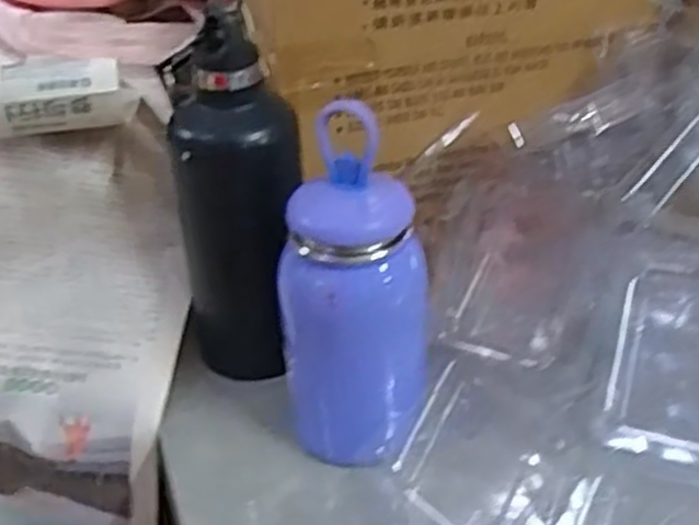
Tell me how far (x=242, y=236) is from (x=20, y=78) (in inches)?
5.71

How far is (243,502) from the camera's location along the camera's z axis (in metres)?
0.46

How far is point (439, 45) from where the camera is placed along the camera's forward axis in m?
0.53

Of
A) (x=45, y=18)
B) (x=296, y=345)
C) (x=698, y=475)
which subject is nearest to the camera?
(x=698, y=475)

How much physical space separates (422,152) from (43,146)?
0.24 metres

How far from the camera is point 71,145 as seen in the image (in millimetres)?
528

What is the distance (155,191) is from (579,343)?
0.908 ft

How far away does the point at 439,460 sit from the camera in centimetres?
44.0

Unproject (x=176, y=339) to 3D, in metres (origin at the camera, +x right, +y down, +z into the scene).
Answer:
(-0.103, 0.045, 0.534)

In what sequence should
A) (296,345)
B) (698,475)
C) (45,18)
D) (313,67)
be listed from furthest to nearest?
(45,18) > (313,67) > (296,345) > (698,475)

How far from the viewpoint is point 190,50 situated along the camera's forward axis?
456mm

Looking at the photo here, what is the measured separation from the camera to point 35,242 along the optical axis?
53.2 cm

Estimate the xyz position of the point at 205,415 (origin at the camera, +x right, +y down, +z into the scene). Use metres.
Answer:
(-0.083, 0.088, 0.520)

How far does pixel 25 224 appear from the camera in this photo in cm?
52.9

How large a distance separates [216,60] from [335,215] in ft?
0.36

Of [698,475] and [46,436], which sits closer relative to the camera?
[698,475]

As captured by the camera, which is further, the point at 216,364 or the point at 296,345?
the point at 216,364

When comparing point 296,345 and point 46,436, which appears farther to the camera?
point 46,436

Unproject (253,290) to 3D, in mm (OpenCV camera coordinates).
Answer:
(-57, 16, 523)

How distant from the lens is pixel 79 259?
53.6cm

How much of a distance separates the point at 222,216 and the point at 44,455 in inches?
6.73

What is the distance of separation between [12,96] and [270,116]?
13.3cm

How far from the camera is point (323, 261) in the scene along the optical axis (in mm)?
406
